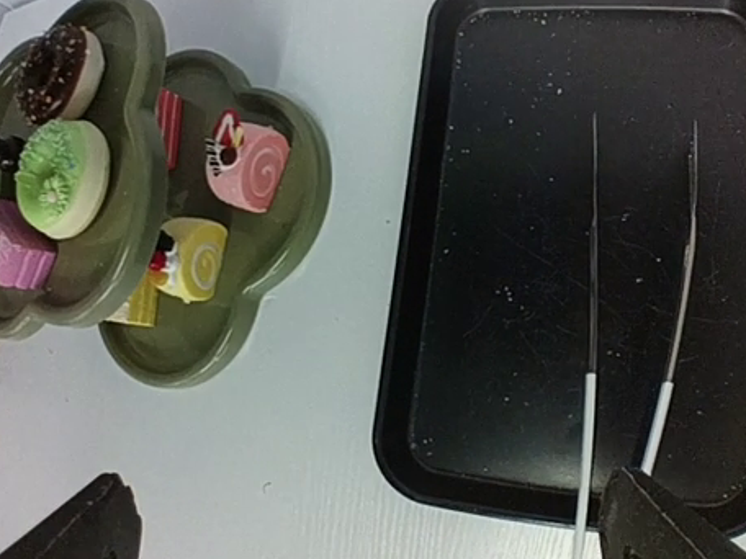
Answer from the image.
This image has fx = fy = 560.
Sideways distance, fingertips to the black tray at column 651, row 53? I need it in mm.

right by 187

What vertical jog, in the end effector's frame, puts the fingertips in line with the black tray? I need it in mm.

up by 45

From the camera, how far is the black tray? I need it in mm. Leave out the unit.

327

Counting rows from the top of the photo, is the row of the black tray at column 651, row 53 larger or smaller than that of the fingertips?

smaller

